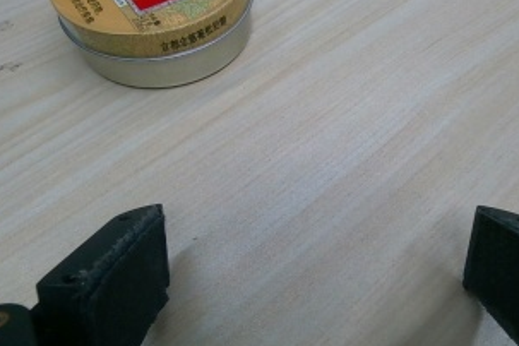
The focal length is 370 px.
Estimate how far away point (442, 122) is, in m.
0.130
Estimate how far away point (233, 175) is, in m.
0.120
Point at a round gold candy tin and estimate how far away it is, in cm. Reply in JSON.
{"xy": [155, 41], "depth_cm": 11.8}
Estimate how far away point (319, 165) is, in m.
0.122
